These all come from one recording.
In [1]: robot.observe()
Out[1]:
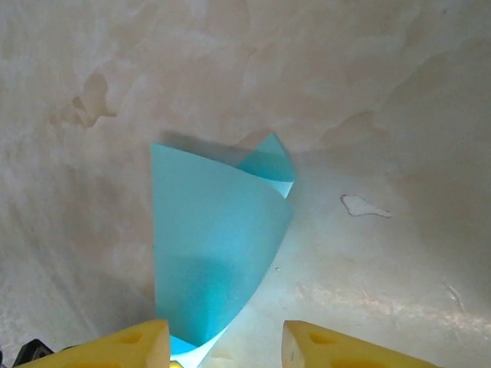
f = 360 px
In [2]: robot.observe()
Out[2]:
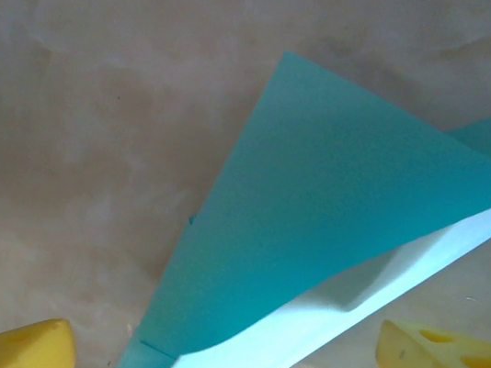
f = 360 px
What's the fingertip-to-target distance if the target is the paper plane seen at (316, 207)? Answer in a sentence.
That's about 0.041 meters.
